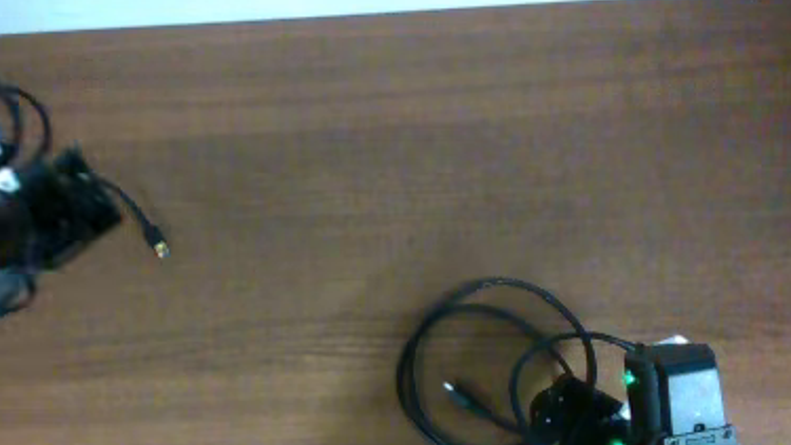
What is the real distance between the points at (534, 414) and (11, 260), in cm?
45.8
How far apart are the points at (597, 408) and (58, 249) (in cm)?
43.7
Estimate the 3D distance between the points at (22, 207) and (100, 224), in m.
0.064
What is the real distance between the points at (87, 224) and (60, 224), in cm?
2.0
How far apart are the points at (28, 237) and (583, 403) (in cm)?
44.9
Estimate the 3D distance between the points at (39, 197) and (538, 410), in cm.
45.8
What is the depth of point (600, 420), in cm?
77.7
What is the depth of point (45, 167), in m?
0.696
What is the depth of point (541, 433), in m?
0.800
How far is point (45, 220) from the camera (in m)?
0.698
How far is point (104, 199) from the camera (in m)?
0.713
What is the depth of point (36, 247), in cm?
68.3
